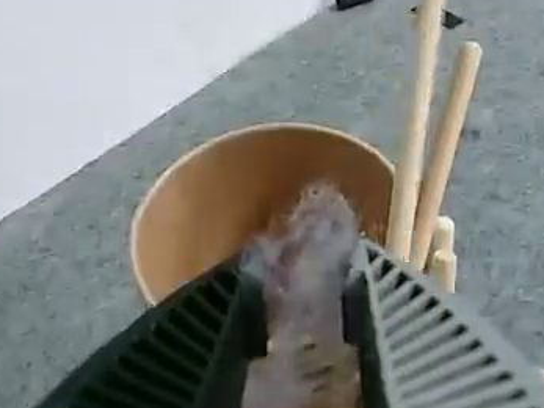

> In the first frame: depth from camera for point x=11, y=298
0.435 m
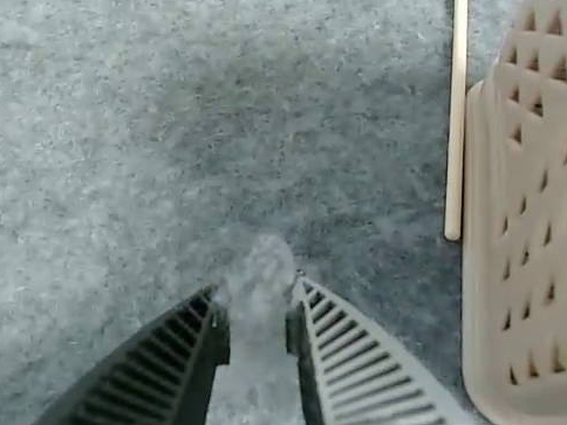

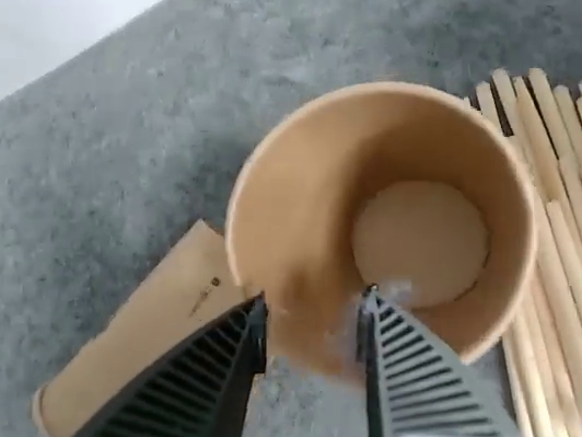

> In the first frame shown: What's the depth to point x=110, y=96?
0.512 m
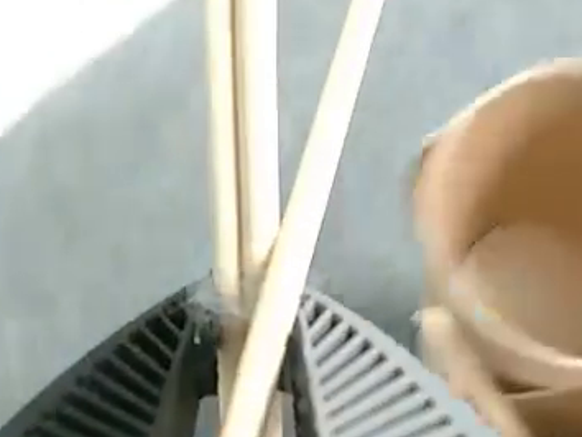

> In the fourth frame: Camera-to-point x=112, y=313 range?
0.384 m
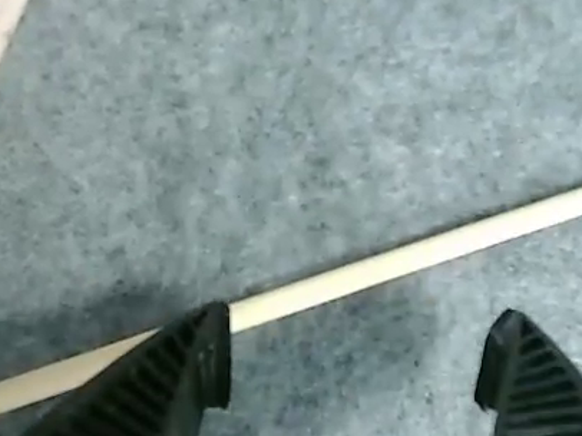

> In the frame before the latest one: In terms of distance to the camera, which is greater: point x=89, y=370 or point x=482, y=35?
point x=482, y=35
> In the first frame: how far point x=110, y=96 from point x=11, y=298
0.159 m
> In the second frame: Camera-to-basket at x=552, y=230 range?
0.139 m
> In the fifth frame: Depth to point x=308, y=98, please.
0.139 m
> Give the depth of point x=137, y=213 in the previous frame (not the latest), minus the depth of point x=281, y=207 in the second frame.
0.192 m
